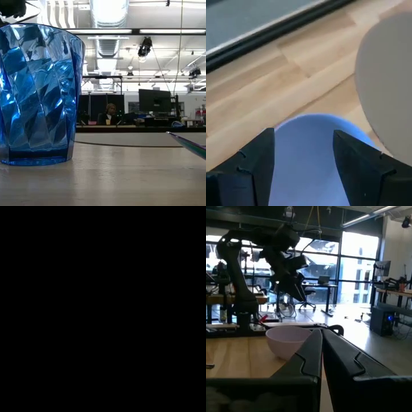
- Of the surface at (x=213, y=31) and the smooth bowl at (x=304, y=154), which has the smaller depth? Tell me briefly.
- The nearer one is the smooth bowl at (x=304, y=154).
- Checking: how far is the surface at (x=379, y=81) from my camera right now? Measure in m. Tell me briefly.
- 0.348m from the camera.
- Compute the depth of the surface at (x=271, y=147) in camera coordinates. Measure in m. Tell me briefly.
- It's about 0.087m away.
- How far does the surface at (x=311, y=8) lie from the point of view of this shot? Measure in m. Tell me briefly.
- It's about 0.362m away.
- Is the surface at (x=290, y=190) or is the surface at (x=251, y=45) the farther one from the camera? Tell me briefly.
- It would be the surface at (x=251, y=45).
